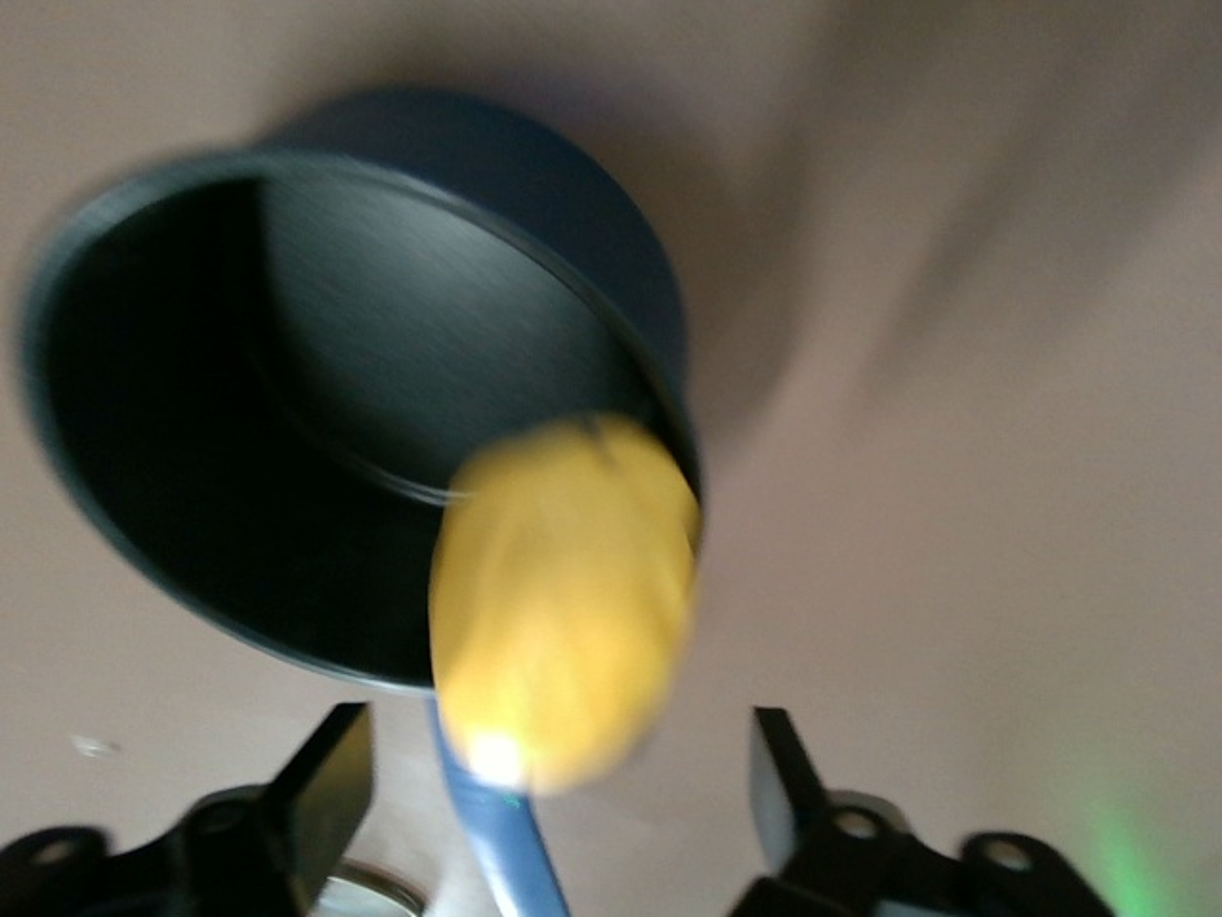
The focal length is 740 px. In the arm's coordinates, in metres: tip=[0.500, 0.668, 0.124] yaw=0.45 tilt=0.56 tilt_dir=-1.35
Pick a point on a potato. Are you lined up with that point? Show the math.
Potato: at (564, 602)
Spot straight below the gripper: (569, 719)
Gap right in the image ≈ -0.003 m
Gap up in the image ≈ 0.018 m
Image right, in the arm's axes = (cos(yaw), sin(yaw)) = (cos(0.45), sin(0.45)) = (0.900, 0.435)
Image up, in the arm's axes = (-sin(yaw), cos(yaw)) = (-0.435, 0.900)
Move = gap right × image right + gap up × image up = -0.003 × (0.900, 0.435) + 0.018 × (-0.435, 0.900) = (-0.011, 0.015) m
New position = tip + move = (0.500, 0.668) + (-0.011, 0.015) = (0.489, 0.683) m
Length of the move = √((-0.011)² + 0.015²) = 0.019 m
Lined up (within 0.02 m)? 0.019 < 0.02, so yes
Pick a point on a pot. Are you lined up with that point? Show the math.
Pot: at (251, 440)
Spot straight below the gripper: (569, 719)
Gap right in the image ≈ -0.128 m
Gap up in the image ≈ -0.001 m
Image right, in the arm's axes = (cos(yaw), sin(yaw)) = (cos(0.45), sin(0.45)) = (0.900, 0.435)
Image up, in the arm's axes = (-sin(yaw), cos(yaw)) = (-0.435, 0.900)
Move = gap right × image right + gap up × image up = -0.128 × (0.900, 0.435) + (-0.001) × (-0.435, 0.900) = (-0.115, -0.057) m
New position = tip + move = (0.500, 0.668) + (-0.115, -0.057) = (0.385, 0.611) m
Length of the move = √((-0.115)² + (-0.057)²) = 0.128 m
Lined up (within 0.02 m)? 0.128 ≥ 0.02, so no
